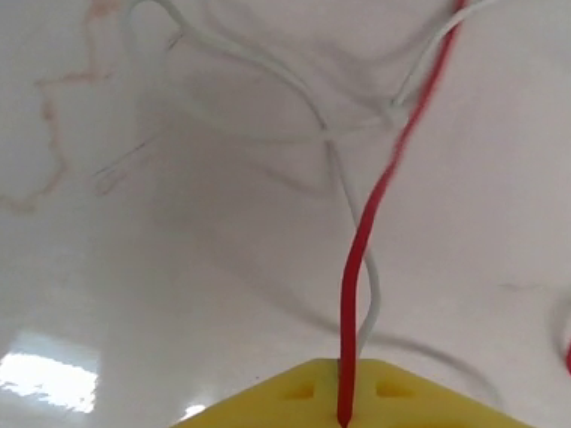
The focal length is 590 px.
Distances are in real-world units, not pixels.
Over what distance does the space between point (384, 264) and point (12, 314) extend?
76 mm

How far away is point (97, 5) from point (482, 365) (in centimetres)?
11.4

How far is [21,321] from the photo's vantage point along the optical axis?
0.124m

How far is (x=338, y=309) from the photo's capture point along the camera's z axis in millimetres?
131

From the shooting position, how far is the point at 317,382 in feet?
0.278

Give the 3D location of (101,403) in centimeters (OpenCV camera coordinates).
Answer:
(-3.7, 3.9, 12.8)

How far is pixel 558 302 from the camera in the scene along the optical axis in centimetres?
13.7

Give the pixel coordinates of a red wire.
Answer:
(345,323)

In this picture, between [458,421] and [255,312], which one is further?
[255,312]

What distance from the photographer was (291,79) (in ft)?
0.401

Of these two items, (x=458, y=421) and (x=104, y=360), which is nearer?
(x=458, y=421)

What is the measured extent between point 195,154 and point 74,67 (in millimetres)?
29

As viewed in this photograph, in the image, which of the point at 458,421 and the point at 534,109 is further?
the point at 534,109

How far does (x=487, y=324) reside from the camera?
5.36 inches

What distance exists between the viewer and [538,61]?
0.421 feet

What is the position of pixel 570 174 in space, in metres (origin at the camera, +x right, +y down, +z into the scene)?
(0.067, -0.009, 0.133)

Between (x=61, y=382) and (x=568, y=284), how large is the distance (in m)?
0.114

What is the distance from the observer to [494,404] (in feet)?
0.457
